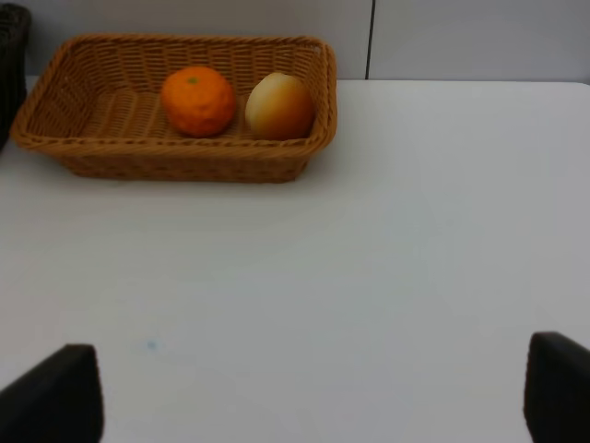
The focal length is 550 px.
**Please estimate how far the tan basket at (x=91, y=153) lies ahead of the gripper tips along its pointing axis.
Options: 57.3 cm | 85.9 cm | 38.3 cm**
38.3 cm

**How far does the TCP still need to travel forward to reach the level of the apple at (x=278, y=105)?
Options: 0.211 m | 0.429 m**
0.429 m

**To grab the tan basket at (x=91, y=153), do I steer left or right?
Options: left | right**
left

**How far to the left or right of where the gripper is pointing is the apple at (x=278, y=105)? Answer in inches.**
0.7 in left

